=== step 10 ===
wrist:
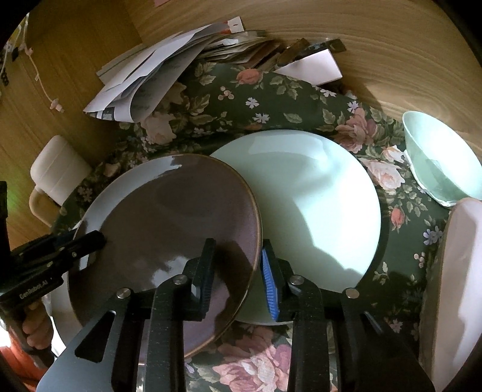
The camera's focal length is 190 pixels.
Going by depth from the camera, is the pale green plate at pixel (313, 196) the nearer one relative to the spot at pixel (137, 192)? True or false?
True.
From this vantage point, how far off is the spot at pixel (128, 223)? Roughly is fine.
Around 16 centimeters.
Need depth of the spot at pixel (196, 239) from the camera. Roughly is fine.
Around 13 centimeters.
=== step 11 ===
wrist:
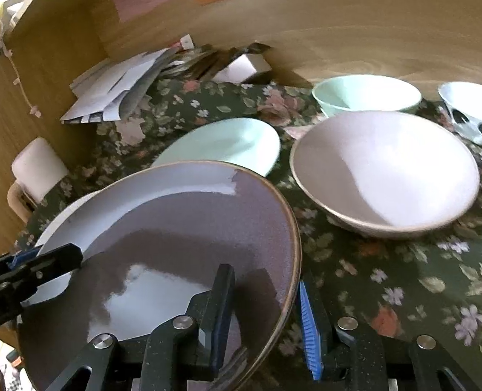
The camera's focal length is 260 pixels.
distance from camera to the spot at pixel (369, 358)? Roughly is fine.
Around 5 centimeters.
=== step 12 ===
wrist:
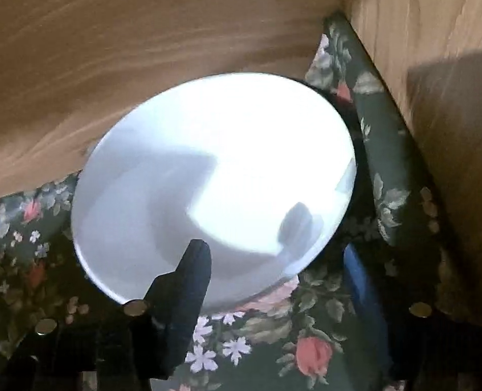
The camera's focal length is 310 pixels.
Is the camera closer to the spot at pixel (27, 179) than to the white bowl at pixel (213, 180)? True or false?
False.
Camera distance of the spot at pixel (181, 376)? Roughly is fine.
Around 13 centimeters.
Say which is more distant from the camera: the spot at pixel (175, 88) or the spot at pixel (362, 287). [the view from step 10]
The spot at pixel (175, 88).
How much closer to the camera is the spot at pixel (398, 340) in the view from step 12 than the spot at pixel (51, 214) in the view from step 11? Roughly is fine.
28 centimeters.
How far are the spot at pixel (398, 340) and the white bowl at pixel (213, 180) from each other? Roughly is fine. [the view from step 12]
Around 13 centimeters.
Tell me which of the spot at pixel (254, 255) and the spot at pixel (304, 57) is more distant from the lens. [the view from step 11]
The spot at pixel (304, 57).
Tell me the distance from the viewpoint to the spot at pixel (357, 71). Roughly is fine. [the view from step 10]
Around 16 centimeters.
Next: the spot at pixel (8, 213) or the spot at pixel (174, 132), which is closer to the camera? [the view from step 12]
The spot at pixel (174, 132).
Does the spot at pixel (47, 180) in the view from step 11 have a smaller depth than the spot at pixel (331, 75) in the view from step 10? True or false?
False.
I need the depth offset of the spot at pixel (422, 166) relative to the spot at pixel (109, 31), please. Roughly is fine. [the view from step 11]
Around -22 centimeters.
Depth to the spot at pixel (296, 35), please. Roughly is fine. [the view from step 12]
Around 17 centimeters.
